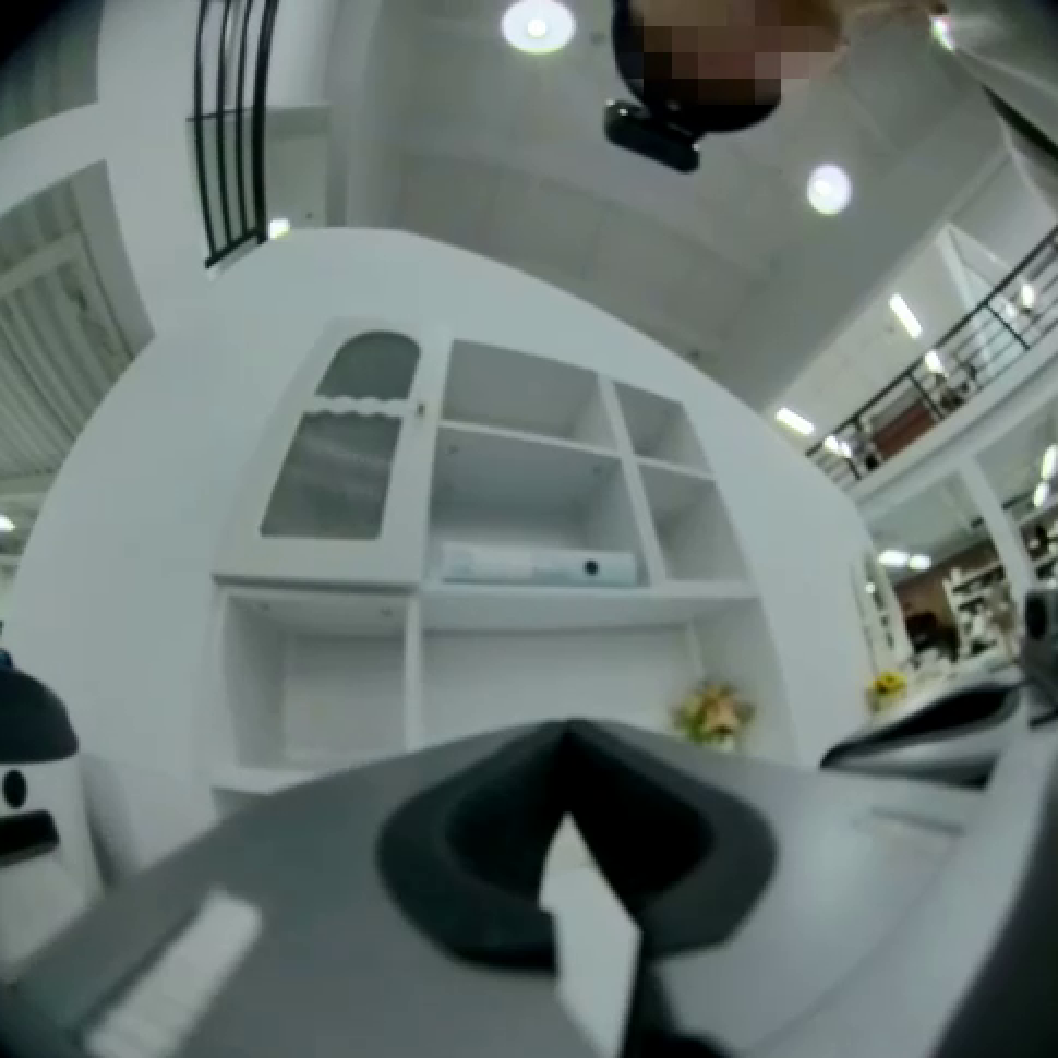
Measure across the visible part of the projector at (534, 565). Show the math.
Actual size ~ 32.7 cm
Edge pixels: (437, 561), (637, 571)
Size in the image = sqrt((637 - 437)**2 + (571 - 561)**2) = 200 px
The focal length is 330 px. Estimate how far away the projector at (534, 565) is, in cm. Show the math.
Distance from the camera = focal length * actual size / size in the image = 330 * 32.7 / 200 = 54.0 cm
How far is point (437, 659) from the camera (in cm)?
61.1
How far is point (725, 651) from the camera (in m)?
0.77
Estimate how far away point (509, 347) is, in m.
0.74
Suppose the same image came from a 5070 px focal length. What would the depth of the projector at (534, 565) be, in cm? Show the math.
Distance from the camera = focal length * actual size / size in the image = 5070 * 32.7 / 200 = 828.9 cm
